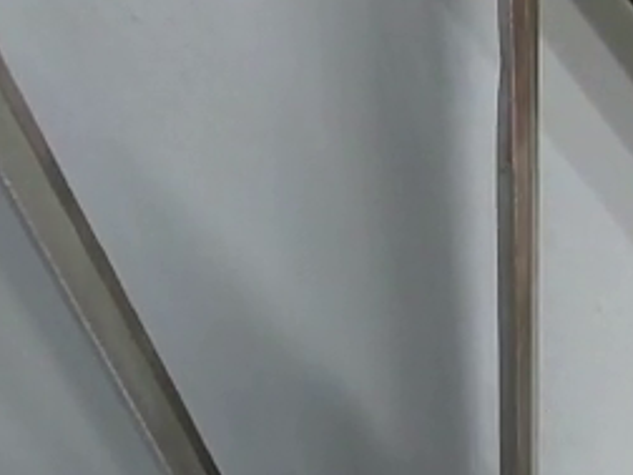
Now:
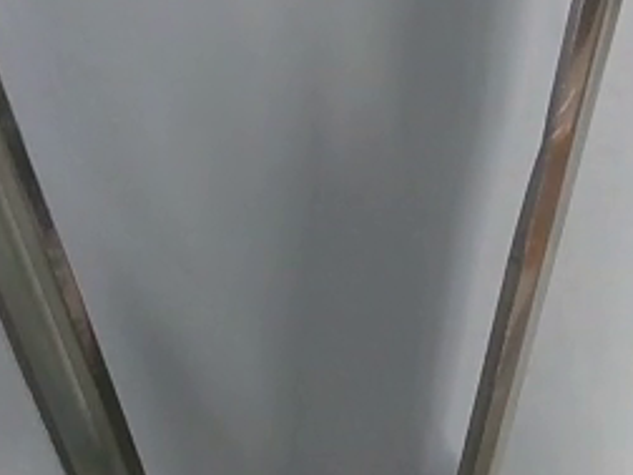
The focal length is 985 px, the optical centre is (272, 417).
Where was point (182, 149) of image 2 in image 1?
[201, 381]
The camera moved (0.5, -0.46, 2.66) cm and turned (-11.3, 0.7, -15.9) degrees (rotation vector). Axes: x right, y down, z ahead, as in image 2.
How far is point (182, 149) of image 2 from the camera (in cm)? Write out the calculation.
Same point in image 1: (201, 381)
Lens distortion: small
Without the rotation = (201, 381) rotated by (11.3, -0.7, 15.9) degrees = (227, 164)
Disparity in x = 227 - 182 = 45 px
Pixels from centre = 227 - 272 = -45 px
Depth = (focal length * move right - pixels from centre * move ahead) / disparity = (985 * 0.5 - (-45) * 2.66) / 45 = (492.5 - (-119.7)) / 45 = 612.2 / 45 = 13.6 cm
